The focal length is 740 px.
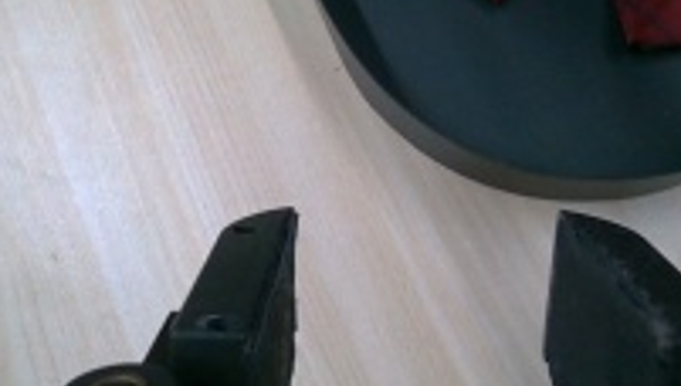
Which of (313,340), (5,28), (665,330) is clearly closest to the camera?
(665,330)

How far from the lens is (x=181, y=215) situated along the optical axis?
0.21m

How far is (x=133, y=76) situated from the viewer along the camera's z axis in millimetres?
225

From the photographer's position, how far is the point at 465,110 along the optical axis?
21.1 cm

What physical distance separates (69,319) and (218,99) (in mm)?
77

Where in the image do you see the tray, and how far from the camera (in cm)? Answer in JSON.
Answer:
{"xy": [516, 103], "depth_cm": 21.0}

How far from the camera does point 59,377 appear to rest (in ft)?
0.68

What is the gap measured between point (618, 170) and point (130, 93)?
0.473 ft

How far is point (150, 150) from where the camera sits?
22.0 centimetres

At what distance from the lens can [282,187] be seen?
0.21 metres

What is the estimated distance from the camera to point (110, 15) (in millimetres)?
230

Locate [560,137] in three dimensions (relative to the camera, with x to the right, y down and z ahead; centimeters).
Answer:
(6.2, -1.6, 20.7)

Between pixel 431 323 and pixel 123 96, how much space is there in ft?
0.37

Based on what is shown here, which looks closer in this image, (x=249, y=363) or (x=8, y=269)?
(x=249, y=363)

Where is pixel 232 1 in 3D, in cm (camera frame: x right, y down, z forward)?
(-3.3, -5.8, 22.7)

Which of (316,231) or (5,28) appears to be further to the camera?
(5,28)

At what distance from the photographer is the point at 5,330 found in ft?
0.70
